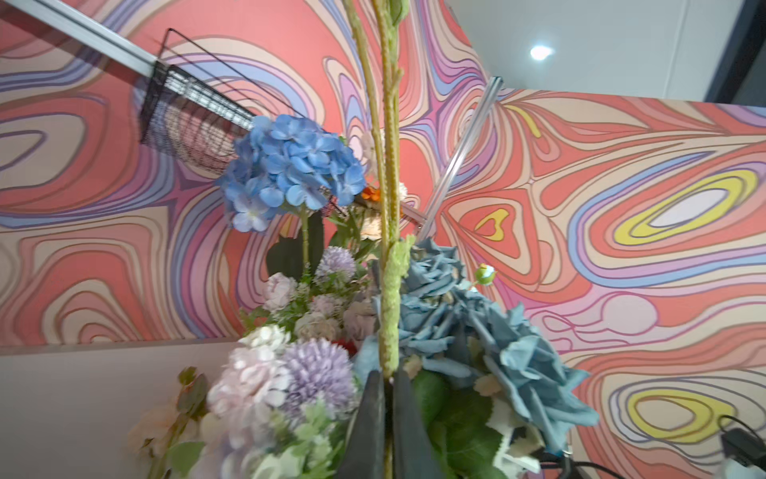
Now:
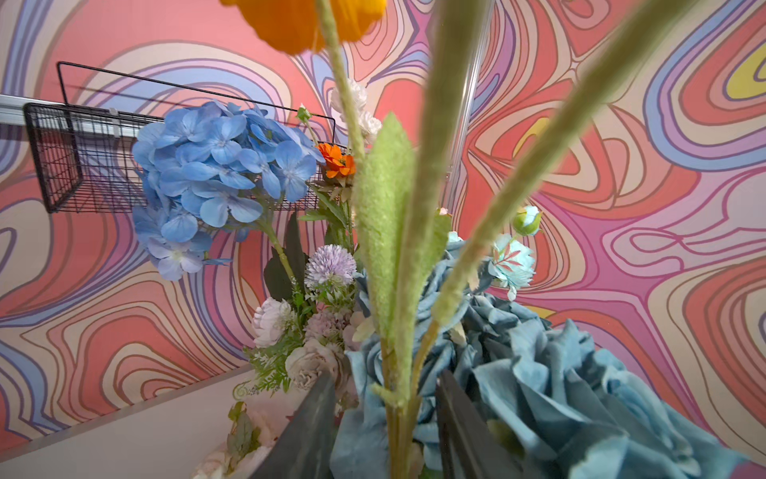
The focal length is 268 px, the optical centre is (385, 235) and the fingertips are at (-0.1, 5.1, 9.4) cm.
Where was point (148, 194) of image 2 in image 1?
[243, 163]
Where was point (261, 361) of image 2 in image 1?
[273, 318]
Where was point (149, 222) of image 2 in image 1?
[237, 183]
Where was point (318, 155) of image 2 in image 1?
[364, 181]
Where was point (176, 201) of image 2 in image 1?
[270, 177]
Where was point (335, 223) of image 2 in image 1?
[346, 232]
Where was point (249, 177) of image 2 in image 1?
[326, 180]
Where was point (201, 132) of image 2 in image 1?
[303, 138]
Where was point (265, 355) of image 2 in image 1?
[273, 315]
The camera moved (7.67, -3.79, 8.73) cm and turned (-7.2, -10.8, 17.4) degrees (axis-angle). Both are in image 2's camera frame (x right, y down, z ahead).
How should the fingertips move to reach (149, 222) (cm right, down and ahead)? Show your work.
Same point in image 1: (237, 183)
Lens distortion: small
With the camera's turn undone = (237, 183) rotated by (7.2, 10.8, -17.4) degrees = (282, 191)
Disparity in x = 282 − 149 = 133 px
Pixels from centre = 282 − 385 = -103 px
Depth = (focal length × move right − pixels from centre × move ahead) / disparity = (268 × 7.67 − (-103) × 8.73) / 133 = (2055.56 − (-899.19)) / 133 = 2954.75 / 133 = 22.2 cm
Right of the camera = (x − centre x) × depth / focal length = (149 − 385) × 22.2 / 268 = -19.5 cm
Down from the camera = (y − centre y) × depth / focal length = (222 − 235) × 22.2 / 268 = -1.1 cm
From the fingertips = (right, down, depth) − fingertips = (-19.5, -1.1, 22.2) − (-0.1, 5.1, 9.4) = (-19.4, -6.2, 12.8) cm
Between the fingers? no
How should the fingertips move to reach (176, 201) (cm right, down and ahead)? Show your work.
Same point in image 1: (270, 177)
Lens distortion: small
With the camera's turn undone = (270, 177) rotated by (7.2, 10.8, -17.4) degrees = (307, 175)
Disparity in x = 307 − 176 = 131 px
Pixels from centre = 307 − 385 = -78 px
Depth = (focal length × move right − pixels from centre × move ahead) / disparity = (268 × 7.67 − (-78) × 8.73) / 131 = (2055.56 − (-680.94)) / 131 = 2736.5 / 131 = 20.9 cm
Right of the camera ≈ -16.3 cm
Down from the camera ≈ -2.5 cm
From the fingertips = (right, down, depth) − fingertips = (-16.3, -2.5, 20.9) − (-0.1, 5.1, 9.4) = (-16.2, -7.6, 11.5) cm
Between the fingers? no
